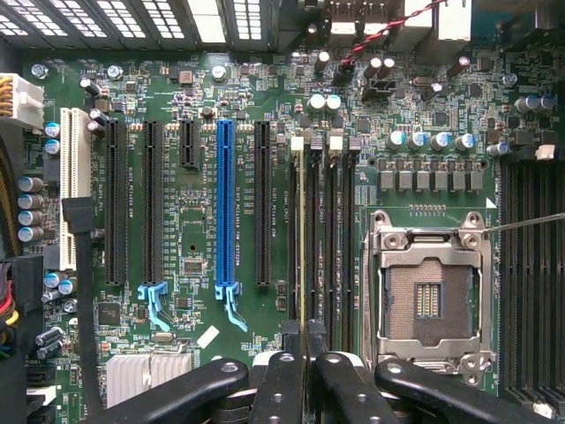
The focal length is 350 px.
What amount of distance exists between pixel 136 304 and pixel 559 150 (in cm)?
24.8

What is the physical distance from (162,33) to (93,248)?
12.3 cm

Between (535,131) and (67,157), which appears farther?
(535,131)

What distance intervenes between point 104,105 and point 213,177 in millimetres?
73

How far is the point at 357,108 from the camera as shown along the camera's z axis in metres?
0.201

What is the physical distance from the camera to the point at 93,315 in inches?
7.56

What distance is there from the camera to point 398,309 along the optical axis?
0.198 meters

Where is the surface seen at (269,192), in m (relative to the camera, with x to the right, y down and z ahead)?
(-0.007, -0.014, 0.195)

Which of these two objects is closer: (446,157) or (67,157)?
(67,157)

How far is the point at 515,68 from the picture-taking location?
0.671ft

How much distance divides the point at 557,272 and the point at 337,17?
194 mm

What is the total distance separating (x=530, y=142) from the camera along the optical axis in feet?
0.658

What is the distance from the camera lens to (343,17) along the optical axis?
7.28 inches

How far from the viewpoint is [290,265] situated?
0.198 metres

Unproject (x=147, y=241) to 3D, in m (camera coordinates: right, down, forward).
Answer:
(-0.074, 0.014, 0.193)

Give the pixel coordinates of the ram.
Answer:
(303,239)

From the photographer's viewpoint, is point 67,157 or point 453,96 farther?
point 453,96

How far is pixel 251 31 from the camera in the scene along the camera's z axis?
17.8 centimetres

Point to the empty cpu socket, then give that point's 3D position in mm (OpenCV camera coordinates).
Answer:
(433,297), at (87, 47, 199)
